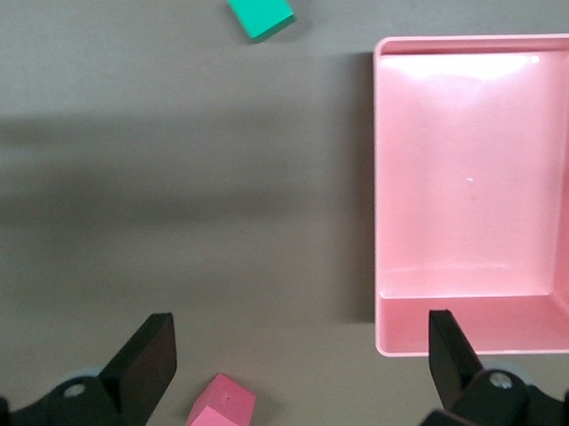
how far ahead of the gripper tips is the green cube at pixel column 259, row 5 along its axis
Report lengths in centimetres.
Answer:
Roughly 28.2 cm.
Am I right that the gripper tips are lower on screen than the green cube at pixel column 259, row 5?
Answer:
Yes.
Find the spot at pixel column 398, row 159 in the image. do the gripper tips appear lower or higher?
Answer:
The gripper tips are lower in the image.
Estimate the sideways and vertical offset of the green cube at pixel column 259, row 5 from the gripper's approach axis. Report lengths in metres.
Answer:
Shift 0.056 m to the left and 0.181 m up.
